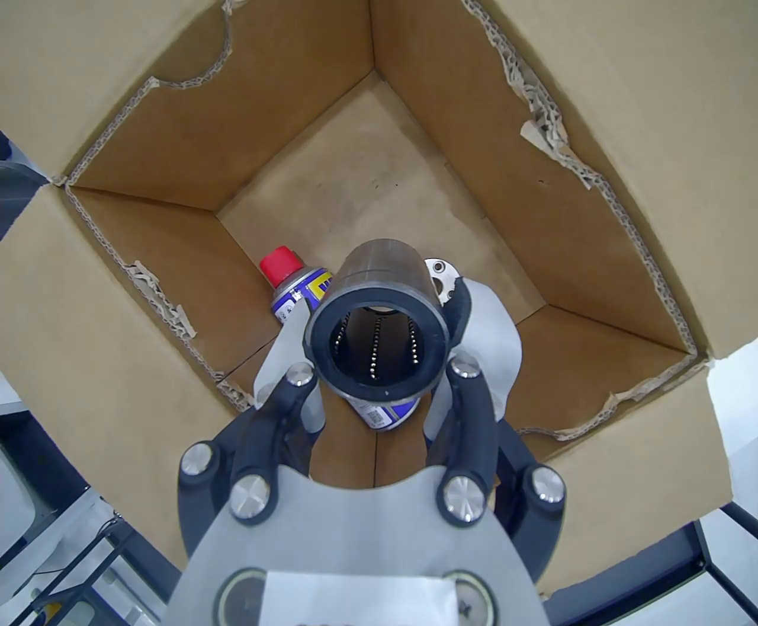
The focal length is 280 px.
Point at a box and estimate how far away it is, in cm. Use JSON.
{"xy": [569, 170], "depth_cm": 13.7}
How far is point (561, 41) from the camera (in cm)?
11.1
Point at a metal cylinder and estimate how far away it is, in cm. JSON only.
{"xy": [377, 338], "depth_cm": 13.0}
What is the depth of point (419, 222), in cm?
28.4
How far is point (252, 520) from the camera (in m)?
0.06
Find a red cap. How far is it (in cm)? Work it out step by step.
Location: (280, 264)
Opposite edges: (265, 276), (294, 254)
Apparent size = sqrt((294 - 265)^2 + (276 - 254)^2) = 36 px
True size ≈ 3.3 cm
Distance from the camera = focal length * true size / apparent size = 280 * 3.3 / 36 = 25.7 cm
